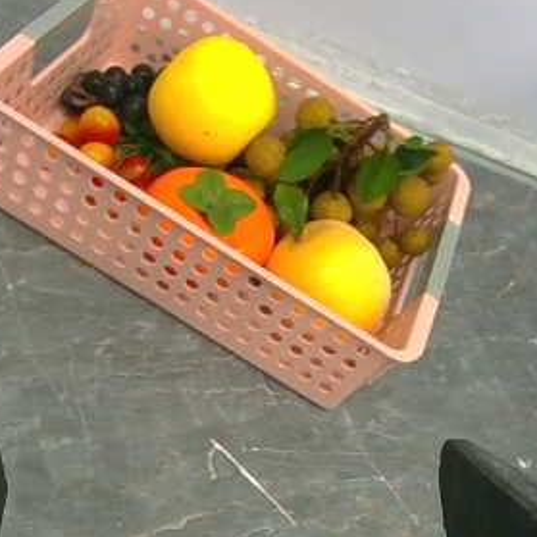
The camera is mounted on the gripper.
(1) Would the round yellow fruit @ column 210, row 99 be narrow enough for fingers opened to 4.5cm? (Y/N)
Solution: N
(2) To get to the pink basket @ column 133, row 14, does the round yellow fruit @ column 210, row 99 need to travel up or down in the frame?
Solution: up
(3) Is it left or right that the pink basket @ column 133, row 14 needs to move in order to be horizontally centred in the image?
Solution: right
